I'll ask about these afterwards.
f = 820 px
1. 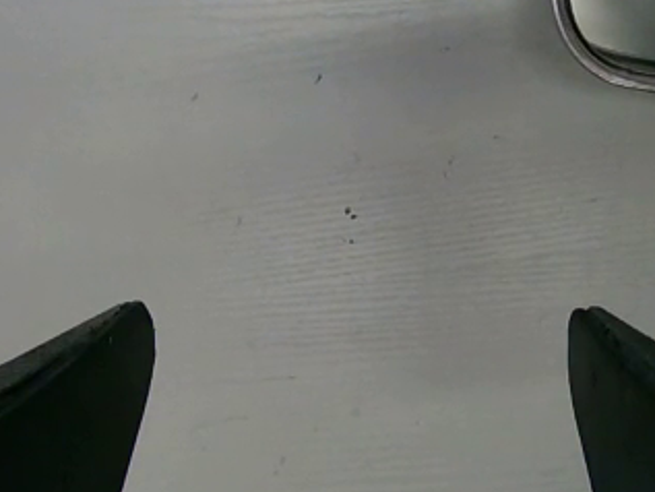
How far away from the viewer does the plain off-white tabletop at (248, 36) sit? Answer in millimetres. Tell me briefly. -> Maybe 289 mm.
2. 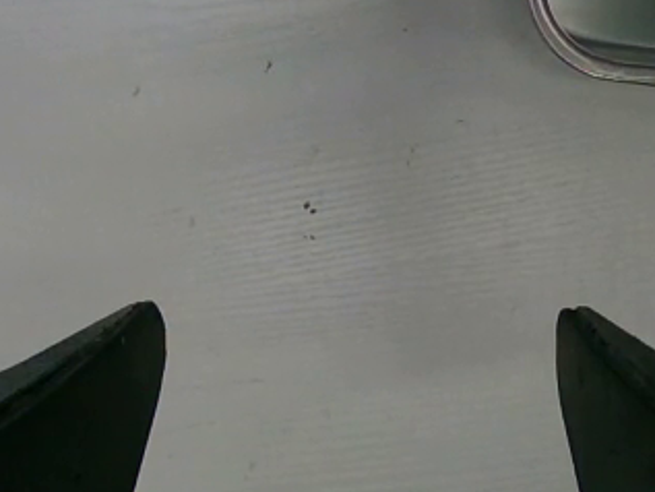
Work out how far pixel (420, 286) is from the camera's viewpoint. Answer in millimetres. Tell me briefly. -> The camera is 294 mm from pixel (420, 286).
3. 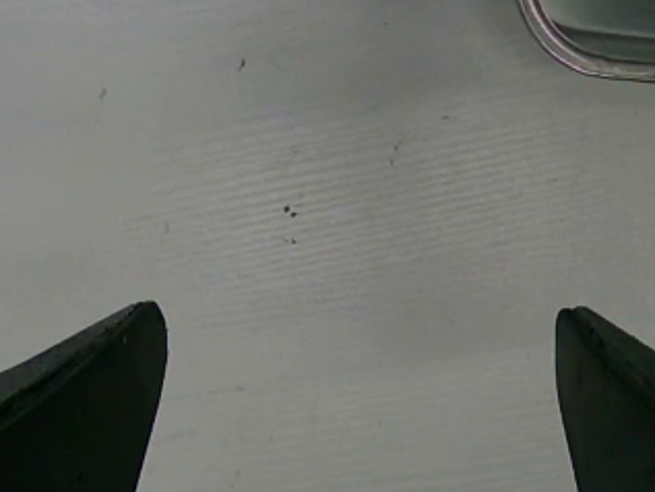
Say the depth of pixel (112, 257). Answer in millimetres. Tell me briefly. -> Around 285 mm.
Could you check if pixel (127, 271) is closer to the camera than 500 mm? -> Yes.
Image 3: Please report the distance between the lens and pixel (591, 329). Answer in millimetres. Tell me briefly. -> 125 mm, roughly.
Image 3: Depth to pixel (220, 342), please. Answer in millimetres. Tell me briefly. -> Pixel (220, 342) sits about 296 mm away.
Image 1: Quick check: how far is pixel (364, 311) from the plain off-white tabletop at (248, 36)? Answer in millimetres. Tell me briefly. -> ~111 mm
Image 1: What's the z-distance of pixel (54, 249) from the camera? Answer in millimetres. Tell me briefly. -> Pixel (54, 249) sits about 320 mm away.
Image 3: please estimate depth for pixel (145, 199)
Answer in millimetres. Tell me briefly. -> I'd say 277 mm.
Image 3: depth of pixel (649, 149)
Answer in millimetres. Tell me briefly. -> Depth: 264 mm.
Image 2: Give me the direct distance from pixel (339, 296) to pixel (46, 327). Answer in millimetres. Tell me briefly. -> 109 mm
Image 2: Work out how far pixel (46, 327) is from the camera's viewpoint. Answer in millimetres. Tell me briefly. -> Close to 308 mm.
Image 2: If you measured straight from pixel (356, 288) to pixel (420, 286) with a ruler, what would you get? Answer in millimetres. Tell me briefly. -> Around 23 mm.
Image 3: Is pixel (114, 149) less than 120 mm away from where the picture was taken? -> No.
